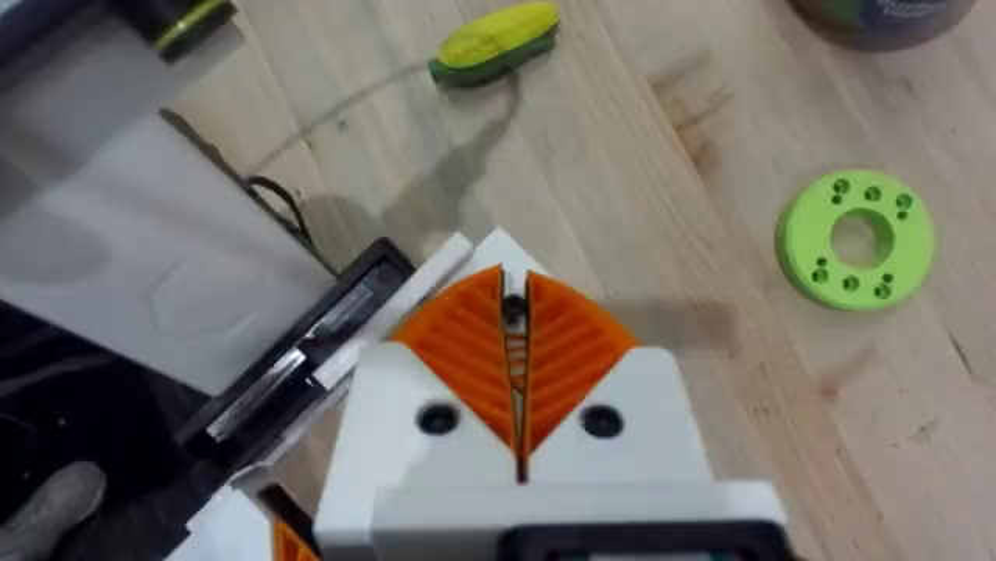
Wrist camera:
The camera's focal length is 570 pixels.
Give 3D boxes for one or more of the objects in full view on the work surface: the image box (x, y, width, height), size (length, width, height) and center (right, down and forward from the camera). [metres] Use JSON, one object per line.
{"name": "green plastic ring", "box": [777, 168, 158, 142], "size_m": [0.090, 0.086, 0.020], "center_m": [0.220, -0.024, 0.355]}

